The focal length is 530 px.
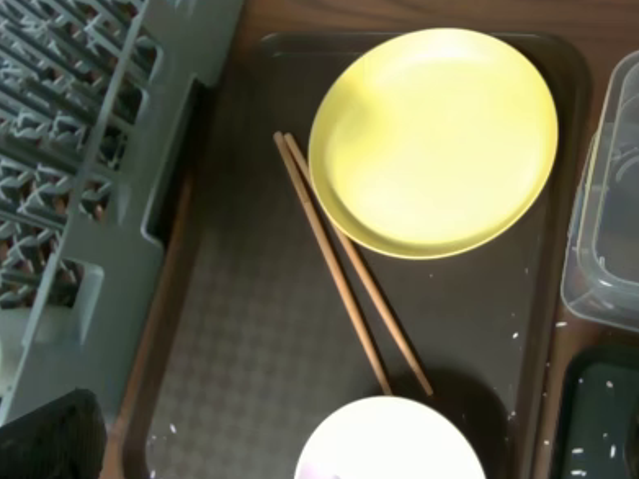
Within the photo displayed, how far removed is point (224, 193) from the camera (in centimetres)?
46.5

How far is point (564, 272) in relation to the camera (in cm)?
34.3

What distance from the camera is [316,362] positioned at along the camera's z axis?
39.5cm

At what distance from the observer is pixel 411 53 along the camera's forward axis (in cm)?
42.3

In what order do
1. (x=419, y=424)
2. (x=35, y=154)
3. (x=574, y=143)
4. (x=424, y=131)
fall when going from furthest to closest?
(x=35, y=154) > (x=424, y=131) > (x=574, y=143) > (x=419, y=424)

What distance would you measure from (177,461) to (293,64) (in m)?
0.344

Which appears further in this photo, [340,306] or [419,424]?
[340,306]

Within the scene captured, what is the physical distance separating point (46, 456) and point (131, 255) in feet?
1.221

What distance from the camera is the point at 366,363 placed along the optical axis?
380mm

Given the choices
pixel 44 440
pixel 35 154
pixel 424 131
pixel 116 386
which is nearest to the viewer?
pixel 44 440

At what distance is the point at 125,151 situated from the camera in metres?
0.429

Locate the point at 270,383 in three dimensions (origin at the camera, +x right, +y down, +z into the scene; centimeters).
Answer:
(-3.6, 10.9, 40.4)

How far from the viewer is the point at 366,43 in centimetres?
45.2

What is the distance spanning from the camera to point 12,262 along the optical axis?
0.515 m

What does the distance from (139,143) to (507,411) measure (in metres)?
0.342

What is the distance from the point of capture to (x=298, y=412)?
0.390 metres

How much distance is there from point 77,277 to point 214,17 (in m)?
0.257

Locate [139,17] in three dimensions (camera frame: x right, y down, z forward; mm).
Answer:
(-138, -172, 421)

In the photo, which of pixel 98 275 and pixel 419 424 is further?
pixel 98 275

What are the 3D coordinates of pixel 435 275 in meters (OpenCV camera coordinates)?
(0.084, 0.026, 0.379)

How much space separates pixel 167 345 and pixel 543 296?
0.297 metres

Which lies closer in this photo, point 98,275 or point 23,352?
point 23,352

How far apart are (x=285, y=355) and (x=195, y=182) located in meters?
0.178
